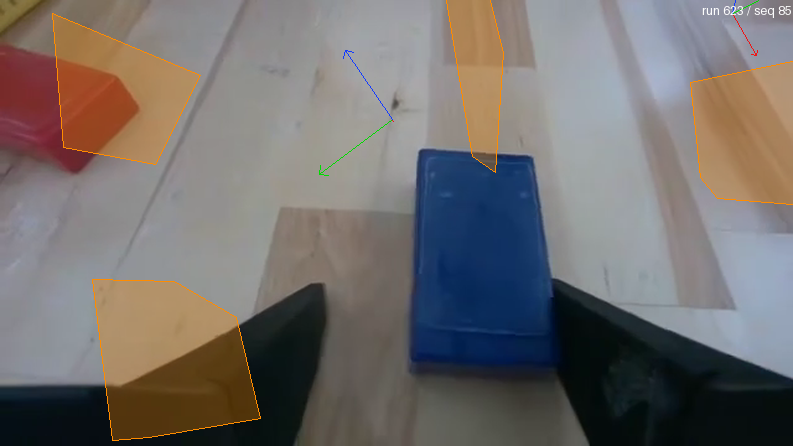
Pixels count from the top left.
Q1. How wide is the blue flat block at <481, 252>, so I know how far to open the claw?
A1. 3.1cm

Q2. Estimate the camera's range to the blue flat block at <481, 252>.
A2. 9.3cm

